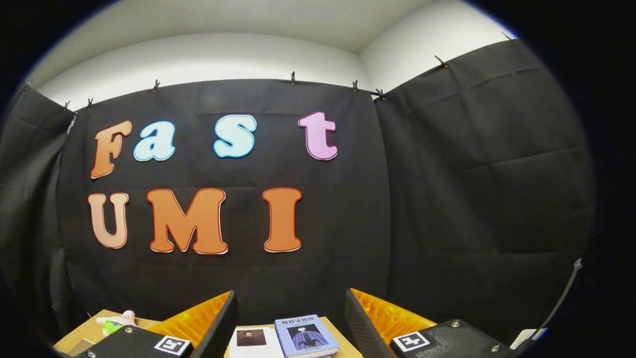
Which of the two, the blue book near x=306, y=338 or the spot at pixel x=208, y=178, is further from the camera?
the spot at pixel x=208, y=178
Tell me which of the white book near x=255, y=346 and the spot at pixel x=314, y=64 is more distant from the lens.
the spot at pixel x=314, y=64
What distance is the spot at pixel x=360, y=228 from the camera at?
36.6 inches
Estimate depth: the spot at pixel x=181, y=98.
32.5 inches
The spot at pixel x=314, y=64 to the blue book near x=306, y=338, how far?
71.6 inches
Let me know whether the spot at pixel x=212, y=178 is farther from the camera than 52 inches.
no
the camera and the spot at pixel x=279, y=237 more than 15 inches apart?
yes
